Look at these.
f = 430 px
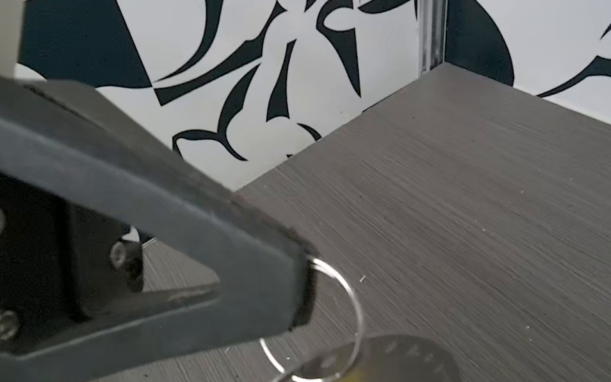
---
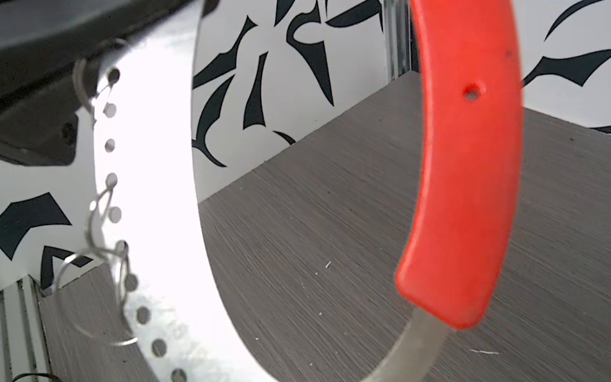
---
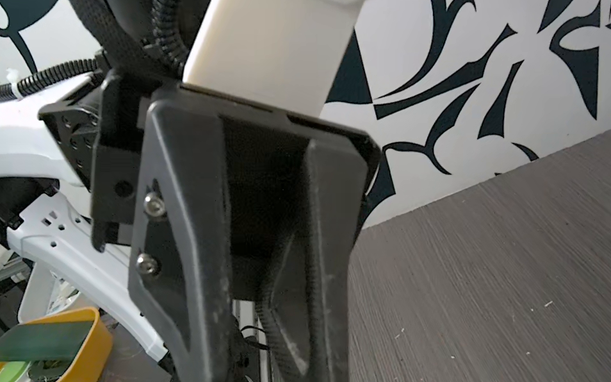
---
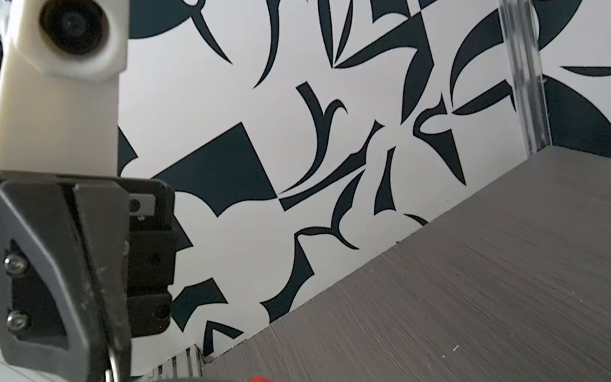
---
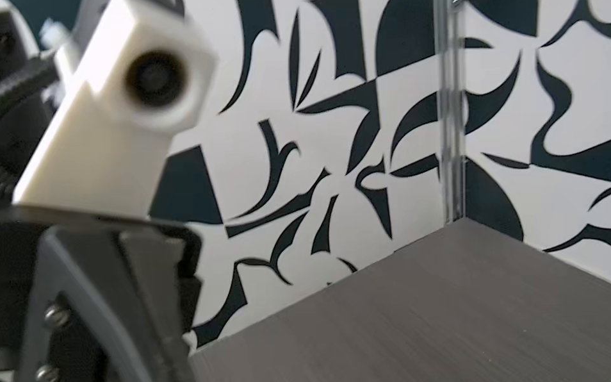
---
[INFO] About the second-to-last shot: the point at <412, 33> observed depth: 74.9 cm
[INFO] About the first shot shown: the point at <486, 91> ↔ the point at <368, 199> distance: 27.3 cm
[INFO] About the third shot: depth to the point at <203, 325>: 9.0 cm
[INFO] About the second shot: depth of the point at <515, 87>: 8.7 cm
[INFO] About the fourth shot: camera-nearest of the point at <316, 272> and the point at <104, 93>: the point at <104, 93>
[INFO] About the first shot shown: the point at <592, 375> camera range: 36.5 cm
